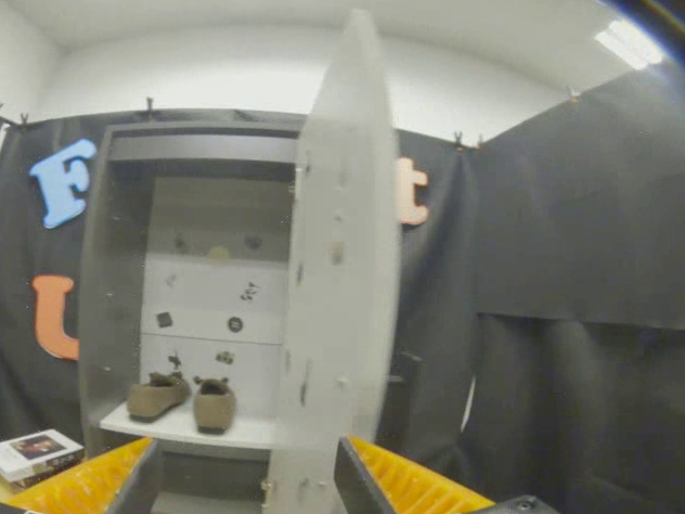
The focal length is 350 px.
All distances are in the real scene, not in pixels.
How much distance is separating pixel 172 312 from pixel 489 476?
3.912 feet

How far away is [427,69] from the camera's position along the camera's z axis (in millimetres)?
1489

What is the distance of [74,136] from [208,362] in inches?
46.01

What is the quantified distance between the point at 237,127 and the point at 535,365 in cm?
108.0

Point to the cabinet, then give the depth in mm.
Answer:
(106, 270), 548 mm

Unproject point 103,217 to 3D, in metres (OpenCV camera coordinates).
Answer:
(-0.419, -0.099, 0.521)

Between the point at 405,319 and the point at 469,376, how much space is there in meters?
0.36

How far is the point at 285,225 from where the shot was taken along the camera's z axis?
0.84 m

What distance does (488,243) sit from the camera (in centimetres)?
123.6

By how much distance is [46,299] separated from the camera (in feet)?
2.75

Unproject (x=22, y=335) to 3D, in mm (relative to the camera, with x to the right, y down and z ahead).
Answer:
(-1056, 270, 773)

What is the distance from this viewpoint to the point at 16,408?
68.8 cm

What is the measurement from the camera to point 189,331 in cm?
73.4

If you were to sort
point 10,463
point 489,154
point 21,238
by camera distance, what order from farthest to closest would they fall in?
1. point 489,154
2. point 21,238
3. point 10,463

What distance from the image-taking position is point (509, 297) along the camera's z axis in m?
1.09

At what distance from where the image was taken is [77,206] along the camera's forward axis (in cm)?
96.8

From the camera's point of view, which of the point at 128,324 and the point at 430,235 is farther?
the point at 430,235

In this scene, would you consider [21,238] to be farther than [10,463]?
Yes
